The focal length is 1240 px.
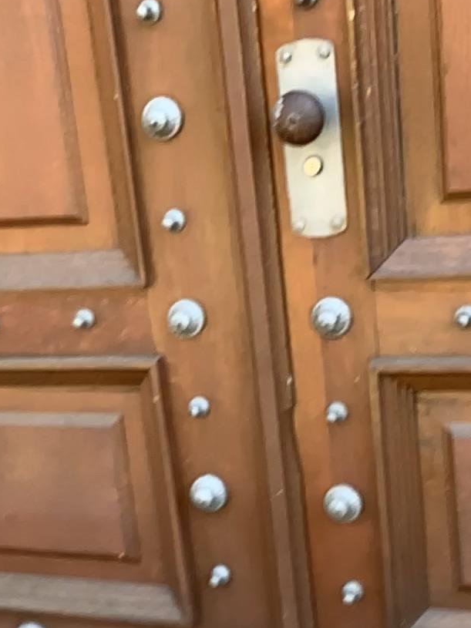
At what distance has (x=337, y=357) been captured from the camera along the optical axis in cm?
183

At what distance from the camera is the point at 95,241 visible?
1950mm

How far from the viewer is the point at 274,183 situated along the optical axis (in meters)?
1.80

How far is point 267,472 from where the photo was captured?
75.2 inches

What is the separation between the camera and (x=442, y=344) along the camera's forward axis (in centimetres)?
179

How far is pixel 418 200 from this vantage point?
5.77 feet

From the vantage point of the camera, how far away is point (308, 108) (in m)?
1.76

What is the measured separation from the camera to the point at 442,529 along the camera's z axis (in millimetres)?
1876

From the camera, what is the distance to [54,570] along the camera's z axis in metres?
2.13
